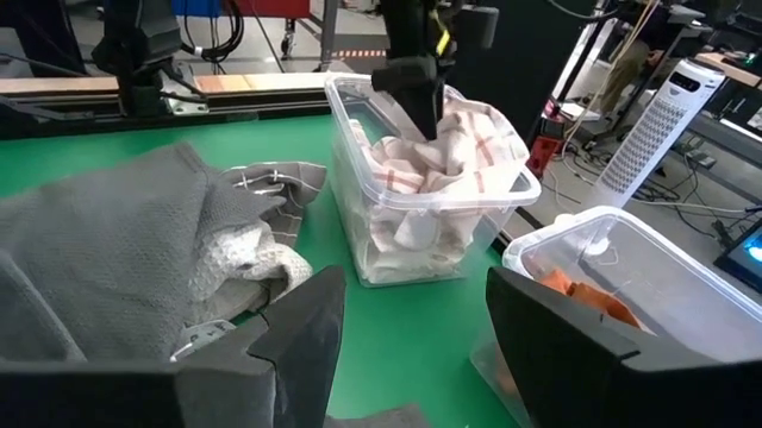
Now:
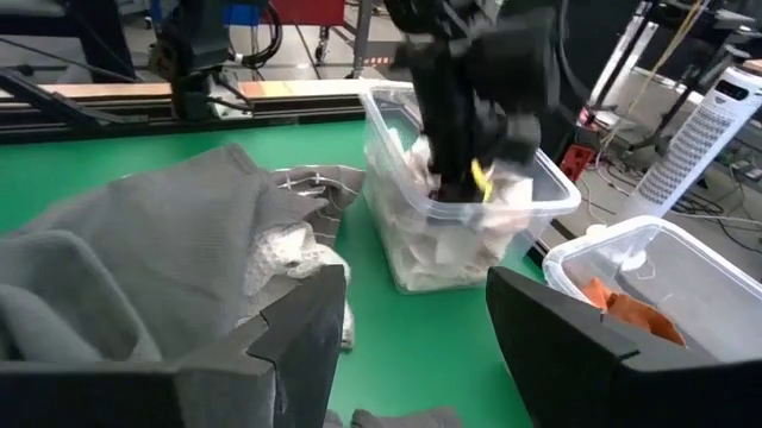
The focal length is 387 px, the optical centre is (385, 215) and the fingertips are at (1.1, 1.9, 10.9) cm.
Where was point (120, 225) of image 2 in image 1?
[51, 231]
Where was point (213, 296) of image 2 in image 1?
[153, 305]
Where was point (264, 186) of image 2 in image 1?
[212, 186]
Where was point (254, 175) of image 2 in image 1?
[201, 174]
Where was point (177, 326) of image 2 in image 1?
[112, 339]
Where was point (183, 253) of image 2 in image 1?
[120, 260]
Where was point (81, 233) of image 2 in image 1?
[3, 243]
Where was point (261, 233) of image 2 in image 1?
[211, 235]
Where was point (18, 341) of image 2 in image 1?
out of view
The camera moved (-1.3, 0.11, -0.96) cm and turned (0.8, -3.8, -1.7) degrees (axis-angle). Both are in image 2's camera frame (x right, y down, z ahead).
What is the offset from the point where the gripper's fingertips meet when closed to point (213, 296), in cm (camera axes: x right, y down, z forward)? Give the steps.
In image 1: (153, 305)
Lens distortion: small
Corrected for the turn = (153, 305) rotated by (-0.8, 3.8, 1.7) degrees = (183, 301)
Parallax in x = 183 − 213 = -30 px
Pixels from centre = 183 − 385 = -202 px
Depth = (focal length × move right − pixels from centre × move ahead) / parallax = (387 × (-1.3) − (-202) × (-0.96)) / (-30) = (-503.1 − 193.92) / (-30) = -697.02 / (-30) = 23.2 cm
Right of the camera = (x − centre x) × depth / focal length = (213 − 385) × 23.2 / 387 = -10.3 cm
Down from the camera = (y − centre y) × depth / focal length = (296 − 215) × 23.2 / 387 = 4.9 cm
Offset = (right, down, depth) − fingertips = (-10.3, 4.9, 23.2) − (1.1, 1.9, 10.9) = (-11.4, 3.0, 12.3) cm
Between the fingers? no
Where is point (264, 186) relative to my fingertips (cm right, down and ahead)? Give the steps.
In image 1: (212, 186)
Lens distortion: small
Corrected for the turn = (212, 186) rotated by (-0.8, 3.8, 1.7) degrees = (243, 188)
Parallax in x = 243 − 264 = -21 px
Pixels from centre = 243 − 385 = -142 px
Depth = (focal length × move right − pixels from centre × move ahead) / parallax = (387 × (-1.3) − (-142) × (-0.96)) / (-21) = (-503.1 − 136.32) / (-21) = -639.42 / (-21) = 30.4 cm
Right of the camera = (x − centre x) × depth / focal length = (264 − 385) × 30.4 / 387 = -9.5 cm
Down from the camera = (y − centre y) × depth / focal length = (186 − 215) × 30.4 / 387 = -2.3 cm
Offset = (right, down, depth) − fingertips = (-9.5, -2.3, 30.4) − (1.1, 1.9, 10.9) = (-10.6, -4.2, 19.5) cm
Between the fingers? no
